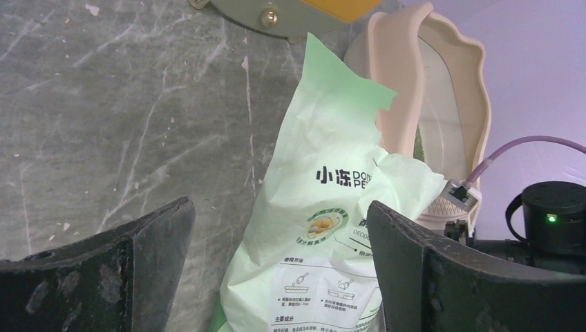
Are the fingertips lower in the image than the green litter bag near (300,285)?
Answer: No.
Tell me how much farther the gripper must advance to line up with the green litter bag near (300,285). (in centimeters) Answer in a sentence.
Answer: Moving straight along its axis, the tool tip reaches the level of the green litter bag near (300,285) after 0.5 cm.
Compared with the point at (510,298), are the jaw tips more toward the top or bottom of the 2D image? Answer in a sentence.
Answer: The jaw tips are closer to the top edge than the point at (510,298).
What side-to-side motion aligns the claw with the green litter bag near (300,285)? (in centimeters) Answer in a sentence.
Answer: The side offset from the fingertips to the green litter bag near (300,285) works out to 1.3 cm to the right.
